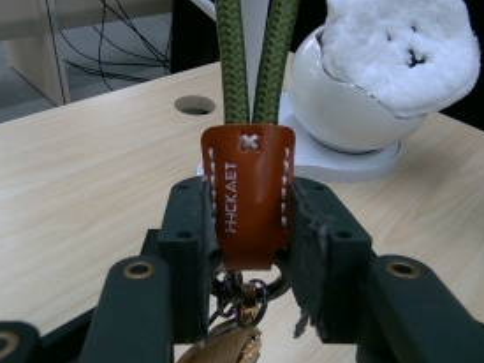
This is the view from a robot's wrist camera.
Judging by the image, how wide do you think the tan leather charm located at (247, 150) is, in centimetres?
1.9 centimetres
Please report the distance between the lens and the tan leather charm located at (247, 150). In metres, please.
0.084 metres
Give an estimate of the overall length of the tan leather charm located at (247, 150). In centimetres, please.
3.4 centimetres
